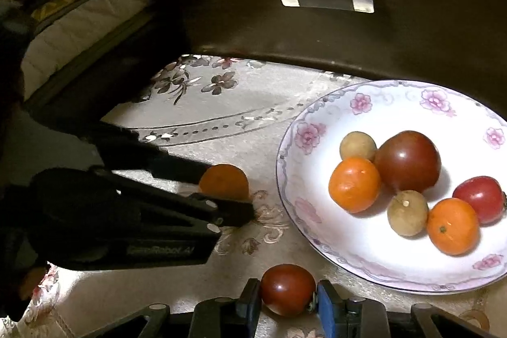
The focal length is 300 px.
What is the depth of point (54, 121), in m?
0.134
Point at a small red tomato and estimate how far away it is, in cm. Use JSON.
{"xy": [288, 285], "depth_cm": 13.7}
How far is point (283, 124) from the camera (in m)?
0.261
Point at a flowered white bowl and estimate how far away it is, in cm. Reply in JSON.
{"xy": [306, 139], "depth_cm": 21.1}
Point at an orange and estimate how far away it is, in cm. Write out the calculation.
Location: (225, 178)
Opposite edges: (201, 178), (249, 185)
Span in pixels = sqrt((249 - 201)^2 + (185 - 178)^2) = 49 px
Actual span: about 3.4 cm
Depth = focal length * actual span / span in pixels = 300 * 3.4 / 49 = 20.8 cm
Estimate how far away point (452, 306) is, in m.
0.150
